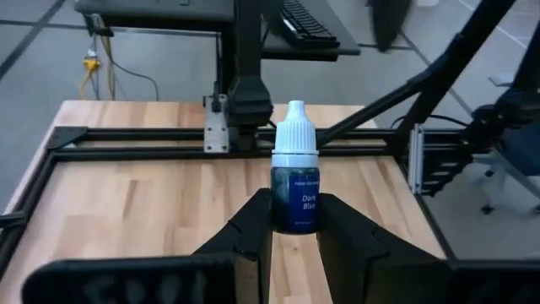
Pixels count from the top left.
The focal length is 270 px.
How far is point (304, 93) away from the dark blue food coloring bottle at pixel (294, 190) (inches)? Return JSON.
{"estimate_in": 81.5}
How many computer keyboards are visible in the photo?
One keyboard
Could you tell me how far apart the white cap at pixel (294, 134) and point (192, 132) really are (inches)? Return JSON.
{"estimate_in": 20.9}
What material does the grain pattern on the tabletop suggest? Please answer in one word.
Wood
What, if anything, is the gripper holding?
A small dark blue bottle
